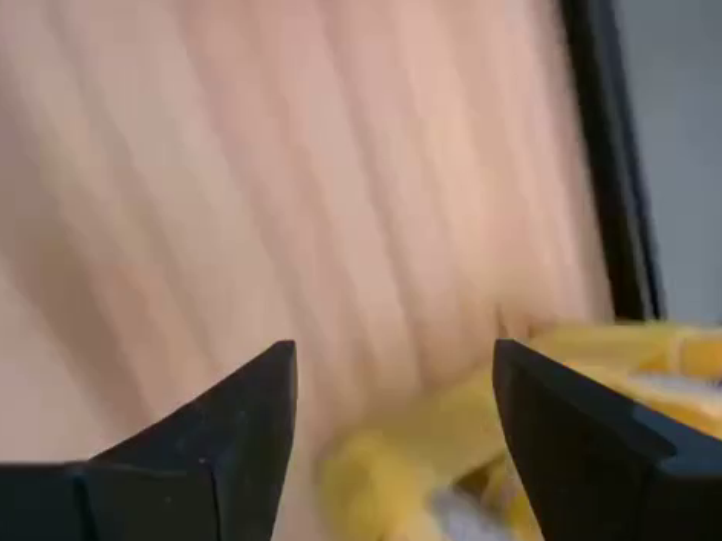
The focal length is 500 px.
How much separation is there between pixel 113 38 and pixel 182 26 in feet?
0.078

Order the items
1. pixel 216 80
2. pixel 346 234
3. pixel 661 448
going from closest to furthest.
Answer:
pixel 661 448, pixel 216 80, pixel 346 234

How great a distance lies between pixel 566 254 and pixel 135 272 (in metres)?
0.223

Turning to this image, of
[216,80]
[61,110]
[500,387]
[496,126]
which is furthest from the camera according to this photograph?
[496,126]

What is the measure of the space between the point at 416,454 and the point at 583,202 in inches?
6.91

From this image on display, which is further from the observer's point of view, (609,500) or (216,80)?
(216,80)

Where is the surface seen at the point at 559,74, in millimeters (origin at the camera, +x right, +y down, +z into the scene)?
(104, -104, 263)

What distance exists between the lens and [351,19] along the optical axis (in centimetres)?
20.6

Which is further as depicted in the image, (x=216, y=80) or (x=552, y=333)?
(x=552, y=333)

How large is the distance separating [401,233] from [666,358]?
0.410 ft

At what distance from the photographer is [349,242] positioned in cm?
21.8

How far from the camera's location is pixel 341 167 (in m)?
0.212

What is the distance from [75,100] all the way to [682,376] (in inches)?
9.83

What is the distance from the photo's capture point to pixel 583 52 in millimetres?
261

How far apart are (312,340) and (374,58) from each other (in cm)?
12.3

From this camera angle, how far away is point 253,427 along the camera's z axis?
72 millimetres

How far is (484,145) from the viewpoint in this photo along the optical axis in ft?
0.807

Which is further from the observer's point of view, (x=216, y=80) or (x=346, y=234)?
(x=346, y=234)

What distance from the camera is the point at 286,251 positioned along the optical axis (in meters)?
0.205

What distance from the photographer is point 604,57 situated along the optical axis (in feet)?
0.843

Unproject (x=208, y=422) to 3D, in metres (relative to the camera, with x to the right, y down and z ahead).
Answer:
(-0.021, 0.021, 0.067)

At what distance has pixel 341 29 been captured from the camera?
0.671 ft

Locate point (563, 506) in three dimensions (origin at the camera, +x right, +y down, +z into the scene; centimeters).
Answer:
(3.2, 3.8, 7.9)
